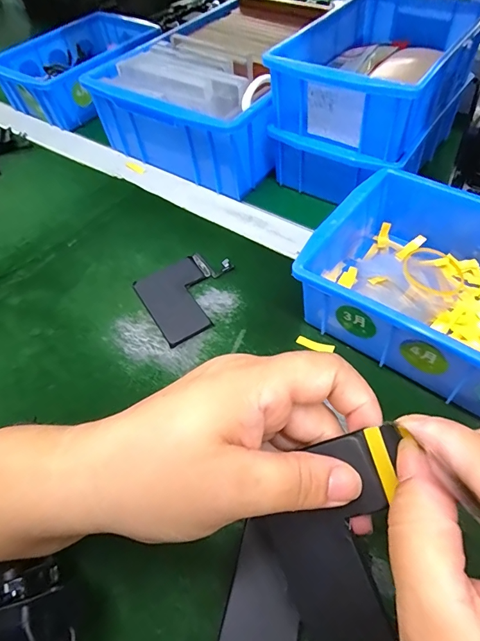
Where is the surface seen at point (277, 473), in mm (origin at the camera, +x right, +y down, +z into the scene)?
(13, 54, 141)

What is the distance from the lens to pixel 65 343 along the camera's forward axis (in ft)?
1.061

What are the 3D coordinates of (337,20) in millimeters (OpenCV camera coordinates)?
(93, -283, 372)

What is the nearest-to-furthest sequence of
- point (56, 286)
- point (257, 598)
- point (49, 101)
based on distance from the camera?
1. point (257, 598)
2. point (56, 286)
3. point (49, 101)

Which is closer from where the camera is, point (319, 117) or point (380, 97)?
point (380, 97)

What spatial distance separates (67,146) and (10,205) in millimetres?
156

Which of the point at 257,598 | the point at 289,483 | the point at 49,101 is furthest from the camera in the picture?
the point at 49,101

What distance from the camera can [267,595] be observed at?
0.196 meters

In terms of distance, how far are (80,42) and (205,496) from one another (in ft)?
2.300

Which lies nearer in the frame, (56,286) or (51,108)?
(56,286)

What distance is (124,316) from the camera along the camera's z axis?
1.079 ft

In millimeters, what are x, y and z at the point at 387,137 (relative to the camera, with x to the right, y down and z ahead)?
(115, -142, 306)

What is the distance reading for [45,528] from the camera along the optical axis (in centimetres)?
15.0

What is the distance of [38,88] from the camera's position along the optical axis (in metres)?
0.494

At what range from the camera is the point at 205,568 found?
221mm

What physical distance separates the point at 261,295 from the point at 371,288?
0.089 metres

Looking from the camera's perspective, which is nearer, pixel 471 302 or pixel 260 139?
pixel 471 302

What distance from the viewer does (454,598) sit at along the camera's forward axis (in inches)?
4.21

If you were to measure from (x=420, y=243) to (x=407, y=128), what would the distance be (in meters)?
0.090

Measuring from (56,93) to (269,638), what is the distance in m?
0.582

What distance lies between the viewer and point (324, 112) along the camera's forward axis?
33.0 cm

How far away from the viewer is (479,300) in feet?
0.943

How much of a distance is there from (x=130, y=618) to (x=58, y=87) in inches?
21.47
